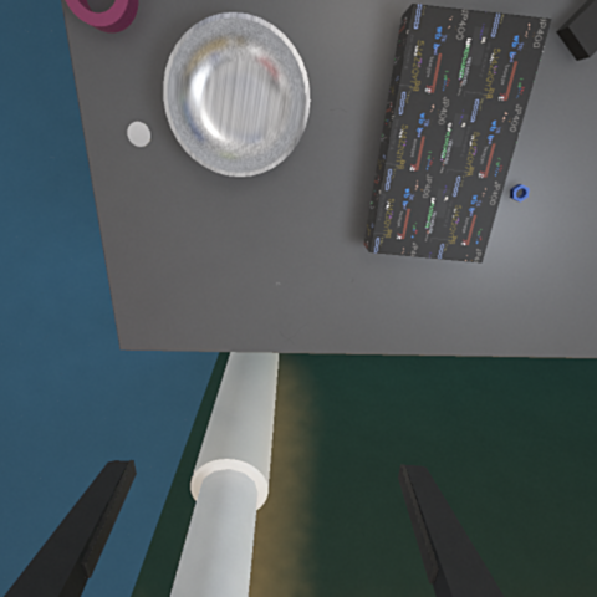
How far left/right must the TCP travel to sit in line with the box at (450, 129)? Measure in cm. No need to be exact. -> Right by 13 centimeters.
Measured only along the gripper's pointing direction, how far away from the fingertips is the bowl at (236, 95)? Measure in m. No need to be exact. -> Approximately 0.27 meters.
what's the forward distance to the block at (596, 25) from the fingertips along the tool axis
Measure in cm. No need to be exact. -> Approximately 26 centimeters.
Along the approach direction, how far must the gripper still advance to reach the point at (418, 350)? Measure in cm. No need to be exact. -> Approximately 26 centimeters.
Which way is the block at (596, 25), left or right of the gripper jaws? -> Right.
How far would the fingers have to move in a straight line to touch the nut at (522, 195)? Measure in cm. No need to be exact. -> Approximately 34 centimeters.
